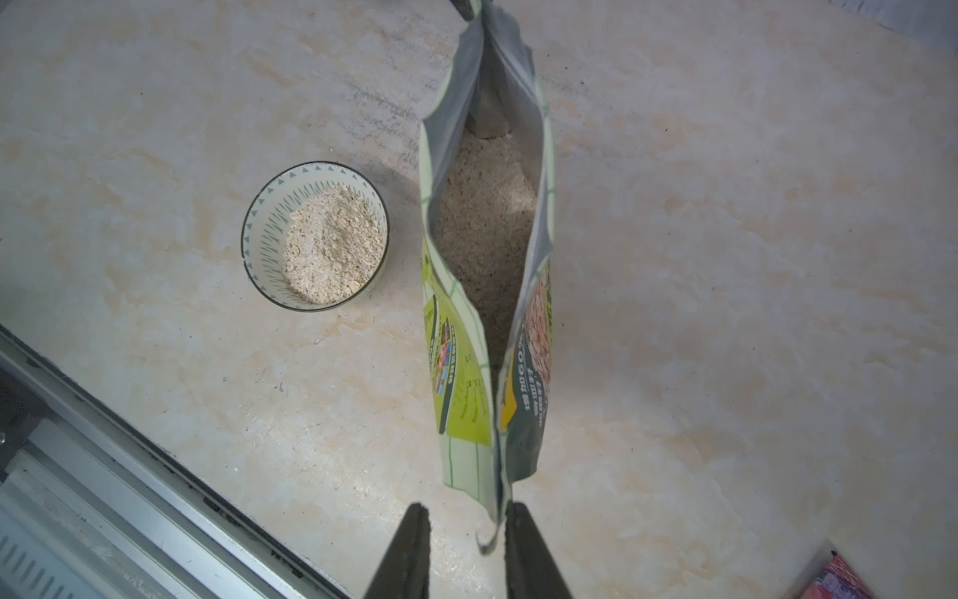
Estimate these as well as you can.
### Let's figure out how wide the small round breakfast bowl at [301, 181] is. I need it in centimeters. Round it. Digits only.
11

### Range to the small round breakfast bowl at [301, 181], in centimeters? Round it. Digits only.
28

